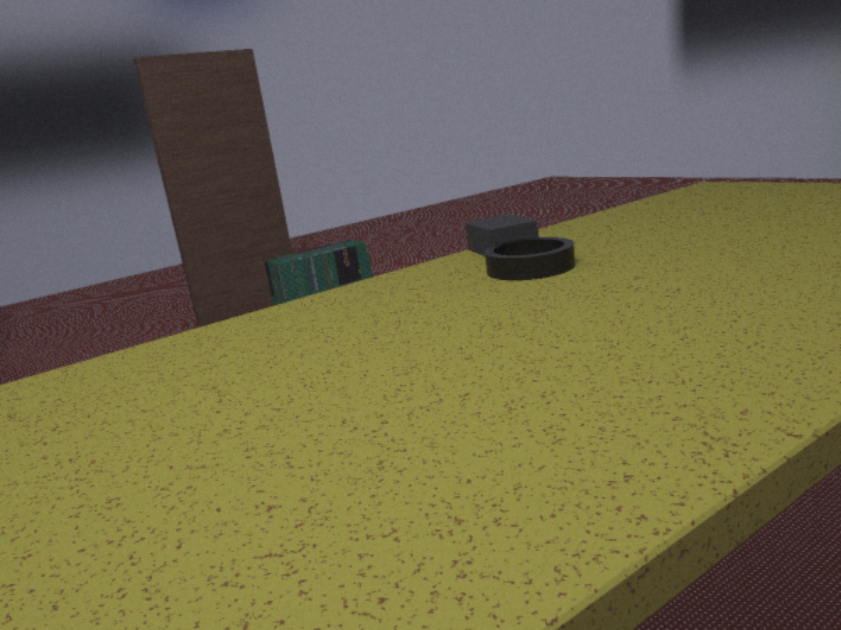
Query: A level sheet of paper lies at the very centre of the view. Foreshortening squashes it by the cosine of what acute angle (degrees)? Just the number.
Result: 74
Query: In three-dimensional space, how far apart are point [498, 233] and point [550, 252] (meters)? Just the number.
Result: 0.121
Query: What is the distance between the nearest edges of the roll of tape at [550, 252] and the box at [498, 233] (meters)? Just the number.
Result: 0.028
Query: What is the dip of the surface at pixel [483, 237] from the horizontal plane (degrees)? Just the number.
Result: 89
